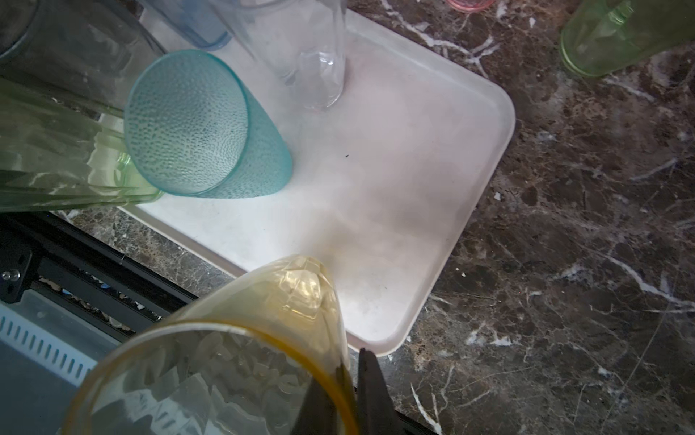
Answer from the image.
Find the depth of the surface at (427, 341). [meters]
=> 0.249
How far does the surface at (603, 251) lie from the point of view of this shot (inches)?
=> 9.2
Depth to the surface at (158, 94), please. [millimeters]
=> 142
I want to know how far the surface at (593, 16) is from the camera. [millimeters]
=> 193
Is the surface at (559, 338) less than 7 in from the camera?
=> no
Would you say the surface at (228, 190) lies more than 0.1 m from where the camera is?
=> yes
